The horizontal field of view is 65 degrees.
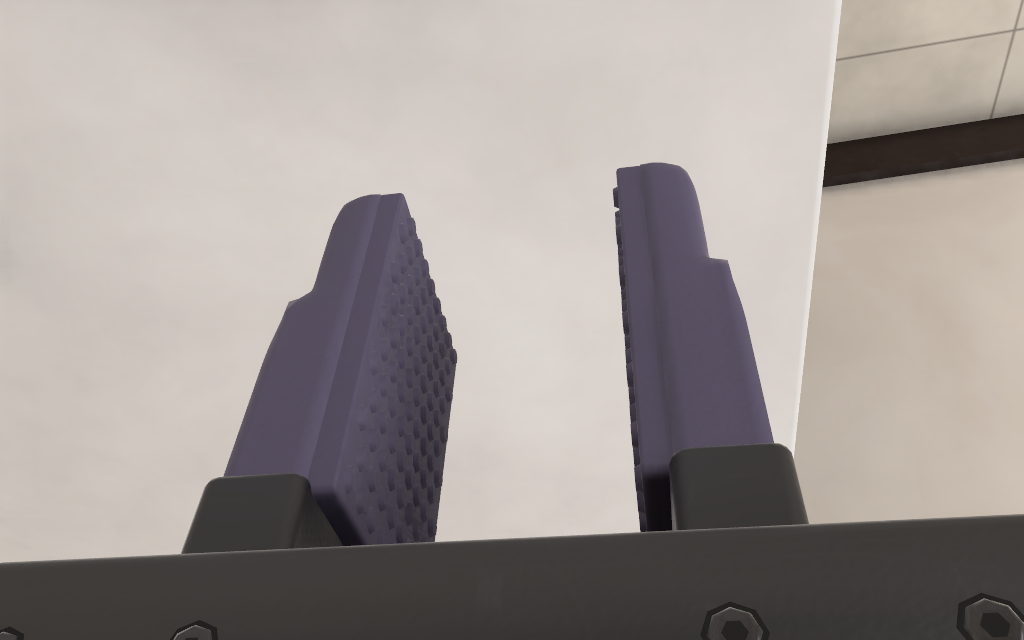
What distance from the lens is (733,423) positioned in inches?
3.16

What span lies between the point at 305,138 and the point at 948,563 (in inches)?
16.11

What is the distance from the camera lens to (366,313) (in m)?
0.102

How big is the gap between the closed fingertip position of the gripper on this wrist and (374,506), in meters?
0.050

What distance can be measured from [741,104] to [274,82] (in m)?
0.236

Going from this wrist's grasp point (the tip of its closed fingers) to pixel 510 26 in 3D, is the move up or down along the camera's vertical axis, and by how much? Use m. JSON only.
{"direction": "up", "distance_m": 0.131}

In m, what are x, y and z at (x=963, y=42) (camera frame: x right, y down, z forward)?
(0.703, -0.432, 1.260)

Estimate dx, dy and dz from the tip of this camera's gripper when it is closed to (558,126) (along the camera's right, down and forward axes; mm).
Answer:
(22, -93, 290)

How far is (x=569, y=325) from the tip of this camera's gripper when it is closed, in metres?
0.401

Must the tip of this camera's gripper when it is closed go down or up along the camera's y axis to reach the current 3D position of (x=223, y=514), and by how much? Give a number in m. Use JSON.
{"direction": "down", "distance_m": 0.027}

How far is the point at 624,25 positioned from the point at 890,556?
1.173 feet

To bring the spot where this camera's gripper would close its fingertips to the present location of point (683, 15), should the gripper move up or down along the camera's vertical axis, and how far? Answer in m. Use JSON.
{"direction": "up", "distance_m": 0.135}

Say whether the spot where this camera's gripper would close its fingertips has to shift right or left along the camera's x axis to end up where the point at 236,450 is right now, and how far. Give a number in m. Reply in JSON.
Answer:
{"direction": "left", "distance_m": 0.033}

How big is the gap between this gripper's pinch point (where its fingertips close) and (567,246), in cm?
35.3

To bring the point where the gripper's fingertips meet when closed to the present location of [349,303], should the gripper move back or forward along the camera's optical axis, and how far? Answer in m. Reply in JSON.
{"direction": "back", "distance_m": 0.028}

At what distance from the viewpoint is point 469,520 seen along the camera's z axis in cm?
70.9

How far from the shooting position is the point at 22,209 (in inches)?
18.15

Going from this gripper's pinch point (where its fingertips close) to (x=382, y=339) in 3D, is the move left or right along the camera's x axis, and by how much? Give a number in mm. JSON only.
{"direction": "left", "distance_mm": 19}

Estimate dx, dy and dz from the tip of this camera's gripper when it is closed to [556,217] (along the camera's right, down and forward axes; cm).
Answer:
(2.3, -5.1, 33.4)

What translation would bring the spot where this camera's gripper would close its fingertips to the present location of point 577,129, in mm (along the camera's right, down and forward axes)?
(32, -92, 292)
